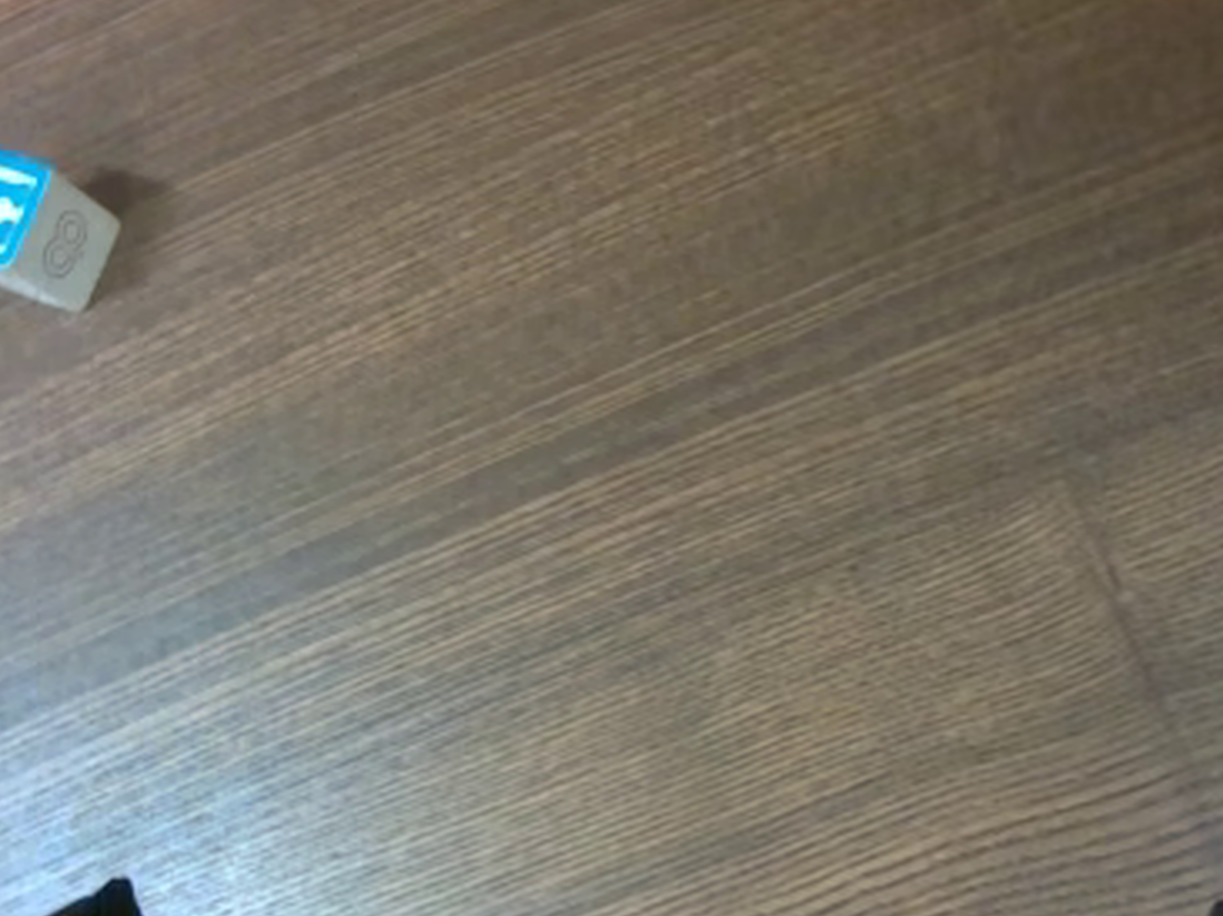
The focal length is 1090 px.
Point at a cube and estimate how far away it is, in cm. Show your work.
Location: (21, 225)
Opposite edges: (0, 282), (49, 168)
Size in pixels = √((49 − 0)² + (282 − 168)²) = 124 px
True size ≈ 3.3 cm
Depth = focal length × true size ÷ size in pixels = 1090 × 3.3 ÷ 124 = 29.0 cm
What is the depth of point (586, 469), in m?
0.28
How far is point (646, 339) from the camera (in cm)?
28.5
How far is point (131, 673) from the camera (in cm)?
28.8
